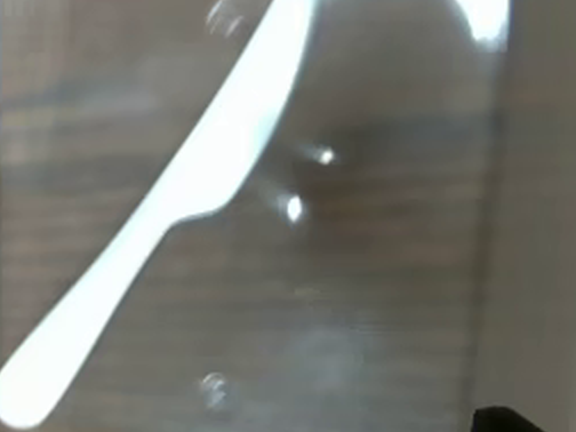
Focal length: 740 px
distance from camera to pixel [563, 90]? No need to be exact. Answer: 22 cm.
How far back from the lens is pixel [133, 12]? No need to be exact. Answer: 23 cm.
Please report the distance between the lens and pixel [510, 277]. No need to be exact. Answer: 23 cm.
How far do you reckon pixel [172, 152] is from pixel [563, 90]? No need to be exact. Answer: 12 cm.
